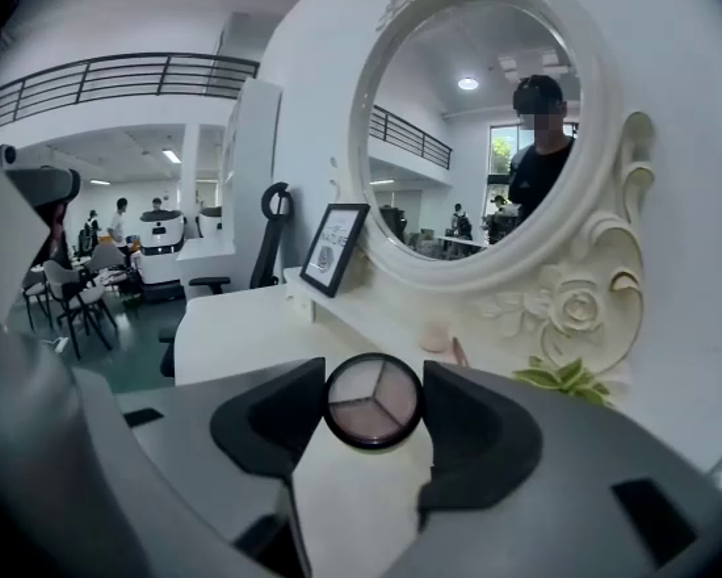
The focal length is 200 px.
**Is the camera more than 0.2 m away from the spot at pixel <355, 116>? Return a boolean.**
True

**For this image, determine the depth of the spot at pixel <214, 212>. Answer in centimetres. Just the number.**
208.9

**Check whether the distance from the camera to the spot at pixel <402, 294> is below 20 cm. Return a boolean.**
False

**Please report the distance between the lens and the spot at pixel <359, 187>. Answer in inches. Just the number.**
17.3

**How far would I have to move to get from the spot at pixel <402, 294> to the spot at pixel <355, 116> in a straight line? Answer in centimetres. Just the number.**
45.0

